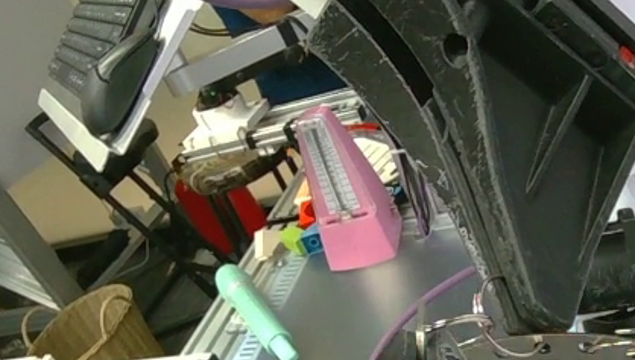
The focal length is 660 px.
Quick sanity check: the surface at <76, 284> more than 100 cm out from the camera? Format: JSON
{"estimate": true}
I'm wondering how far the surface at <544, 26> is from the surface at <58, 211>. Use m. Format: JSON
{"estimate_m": 3.186}
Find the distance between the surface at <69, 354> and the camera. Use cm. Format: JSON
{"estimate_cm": 212.2}
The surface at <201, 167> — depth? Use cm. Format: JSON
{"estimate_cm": 154.5}
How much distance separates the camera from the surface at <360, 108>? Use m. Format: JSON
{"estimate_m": 1.305}
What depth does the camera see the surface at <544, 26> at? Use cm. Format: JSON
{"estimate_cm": 19.3}
